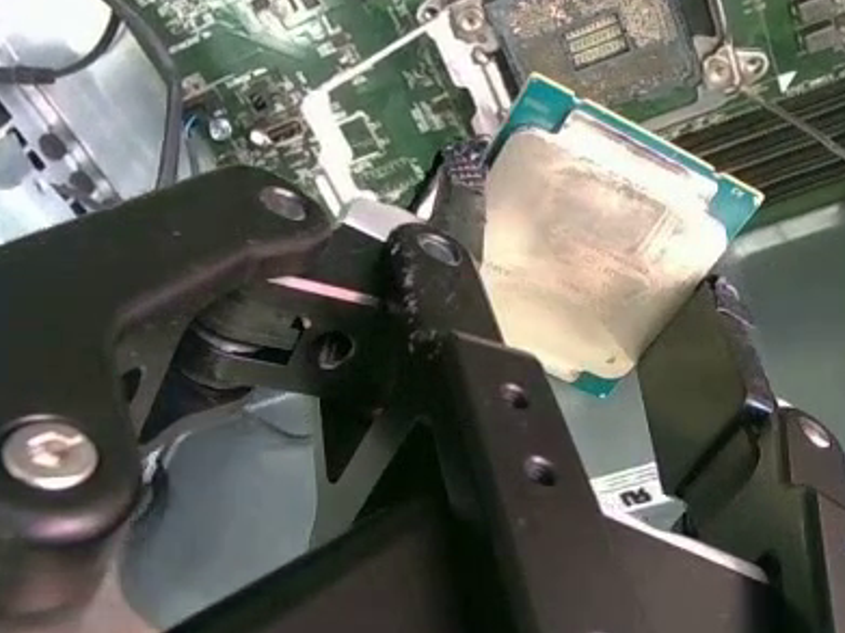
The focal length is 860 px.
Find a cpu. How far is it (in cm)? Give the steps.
Pixel: (604, 256)
Edge pixels: (484, 188), (683, 298)
Apparent span = √((683 − 484)² + (298 − 188)²) = 227 px
Physical span ≈ 4.0 cm
Depth = focal length × physical span / apparent span = 860 × 4.0 / 227 = 15.2 cm
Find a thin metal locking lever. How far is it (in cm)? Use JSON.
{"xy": [835, 147], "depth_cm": 30.1}
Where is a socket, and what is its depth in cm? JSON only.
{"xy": [593, 20], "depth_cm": 27.8}
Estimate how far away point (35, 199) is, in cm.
23.5
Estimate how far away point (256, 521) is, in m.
0.31
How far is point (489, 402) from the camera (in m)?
0.08
